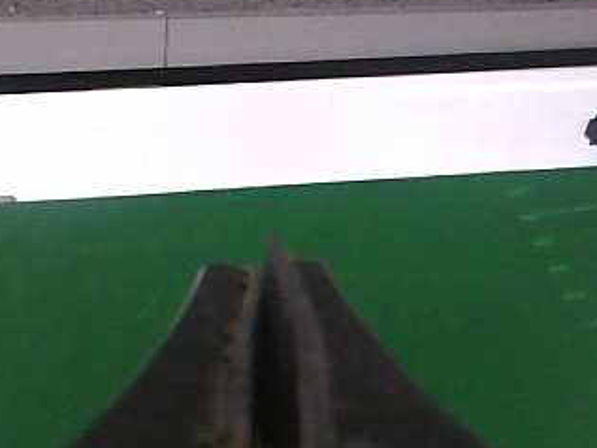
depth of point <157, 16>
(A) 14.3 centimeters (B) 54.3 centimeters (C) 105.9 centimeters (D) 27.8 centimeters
(B)
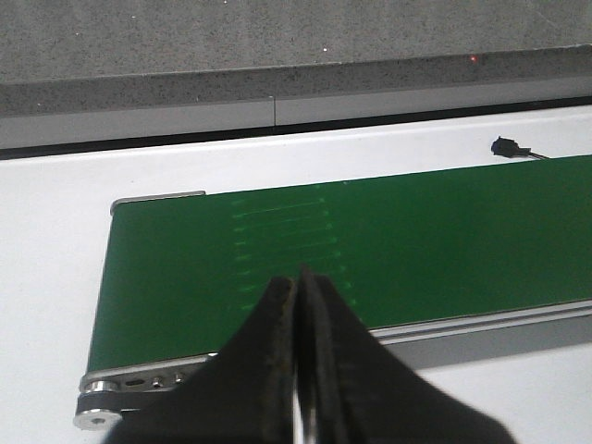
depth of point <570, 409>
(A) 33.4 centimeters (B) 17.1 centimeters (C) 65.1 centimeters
(A)
